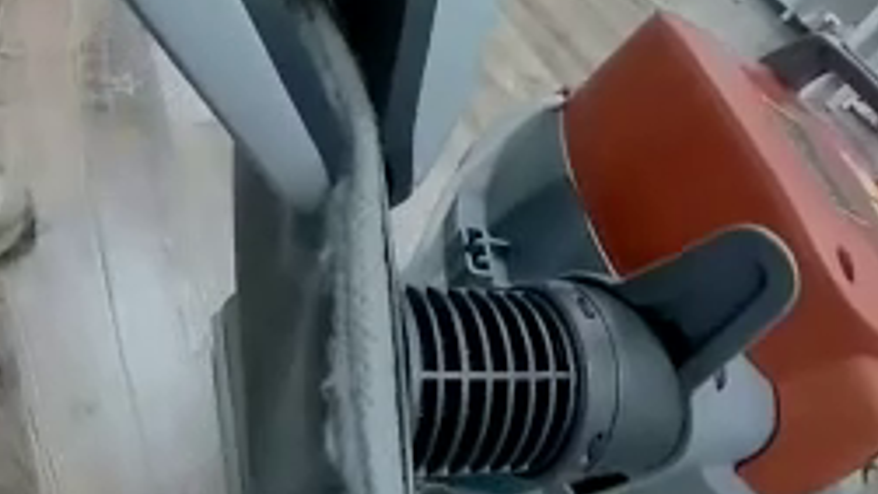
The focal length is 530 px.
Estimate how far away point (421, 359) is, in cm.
11.7
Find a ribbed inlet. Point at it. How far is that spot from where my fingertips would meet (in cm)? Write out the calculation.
Where the fingertips would meet: pixel (373, 483), depth: about 10.7 cm
Ribbed inlet: pixel (491, 355), depth: about 12.2 cm
Forward = object depth - fingertip depth = 12.2 - 10.7 = 1.5 cm
Right of the fingertips: about 2.7 cm
Down from the fingertips: about -2.4 cm
Distance = sqrt(forward^2 + right^2 + down^2) = sqrt(1.5^2 + 2.7^2 + (-2.4)^2) = 3.9 cm
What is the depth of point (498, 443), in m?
0.124
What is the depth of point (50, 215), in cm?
49.2
